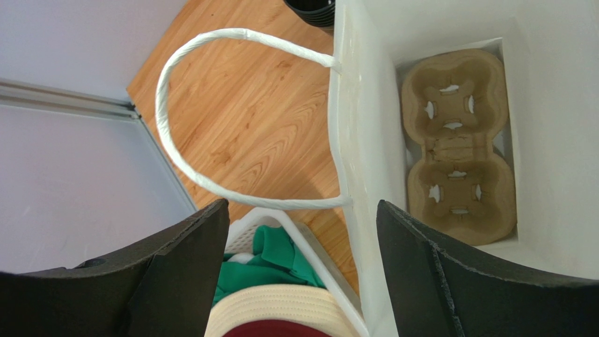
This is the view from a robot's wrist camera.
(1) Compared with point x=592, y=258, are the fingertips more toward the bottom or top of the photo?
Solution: top
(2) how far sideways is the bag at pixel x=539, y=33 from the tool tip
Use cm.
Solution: 18.9 to the right
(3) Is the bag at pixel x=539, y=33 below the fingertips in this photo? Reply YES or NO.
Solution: NO
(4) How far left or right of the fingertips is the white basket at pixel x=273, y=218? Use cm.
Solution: 3.7 to the left
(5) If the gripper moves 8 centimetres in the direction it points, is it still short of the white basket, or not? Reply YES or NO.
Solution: YES
